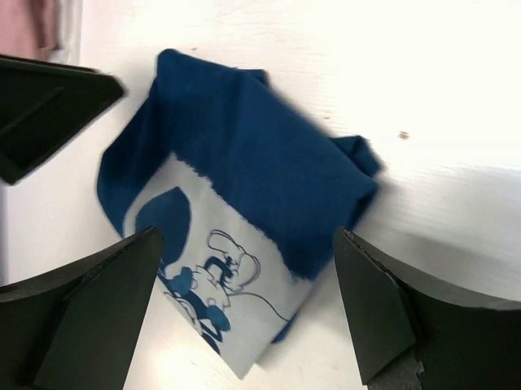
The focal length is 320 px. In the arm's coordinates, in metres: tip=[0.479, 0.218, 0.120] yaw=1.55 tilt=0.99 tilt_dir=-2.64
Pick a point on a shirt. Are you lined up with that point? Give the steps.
Shirt: at (260, 162)
Spot straight below the gripper: (315, 220)
Gap right in the image ≈ -0.040 m
Gap up in the image ≈ 0.036 m
Image right, in the arm's axes = (cos(yaw), sin(yaw)) = (cos(1.55), sin(1.55)) = (0.021, 1.000)
Image up, in the arm's axes = (-sin(yaw), cos(yaw)) = (-1.000, 0.021)
Move = gap right × image right + gap up × image up = -0.040 × (0.021, 1.000) + 0.036 × (-1.000, 0.021) = (-0.037, -0.039) m
New position = tip + move = (0.479, 0.218) + (-0.037, -0.039) = (0.442, 0.179) m
Length of the move = √((-0.037)² + (-0.039)²) = 0.054 m
Lined up (within 0.02 m)? 0.054 ≥ 0.02, so no
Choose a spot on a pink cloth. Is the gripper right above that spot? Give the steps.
Pink cloth: at (37, 20)
Spot straight below the gripper: (315, 220)
Gap right in the image ≈ -0.363 m
Gap up in the image ≈ 0.212 m
Image right, in the arm's axes = (cos(yaw), sin(yaw)) = (cos(1.55), sin(1.55)) = (0.021, 1.000)
Image up, in the arm's axes = (-sin(yaw), cos(yaw)) = (-1.000, 0.021)
Move = gap right × image right + gap up × image up = -0.363 × (0.021, 1.000) + 0.212 × (-1.000, 0.021) = (-0.220, -0.359) m
New position = tip + move = (0.479, 0.218) + (-0.220, -0.359) = (0.259, -0.141) m
Length of the move = √((-0.220)² + (-0.359)²) = 0.421 m
Lined up (within 0.02 m)? 0.421 ≥ 0.02, so no
